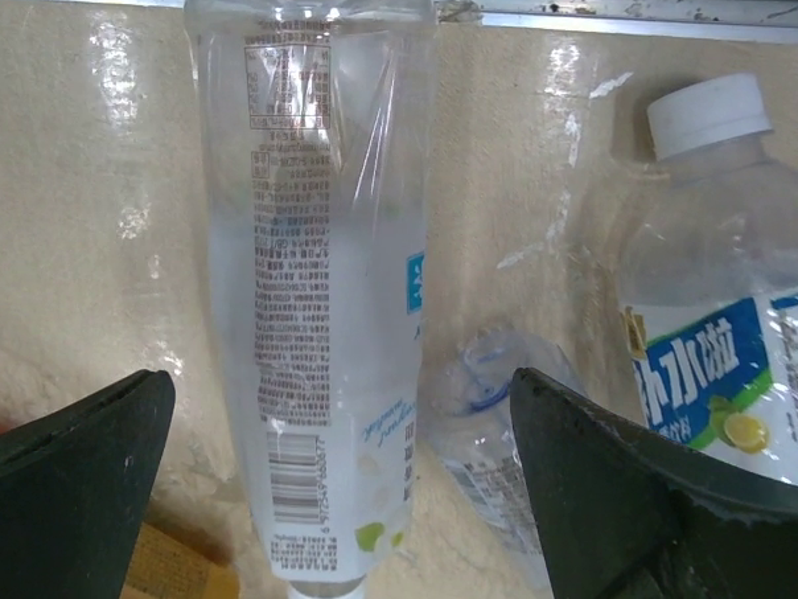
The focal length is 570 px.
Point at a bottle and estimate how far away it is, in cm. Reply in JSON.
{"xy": [315, 40], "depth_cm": 12.6}
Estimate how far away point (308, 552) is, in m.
0.170
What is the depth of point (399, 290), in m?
0.152
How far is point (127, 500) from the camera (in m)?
0.120
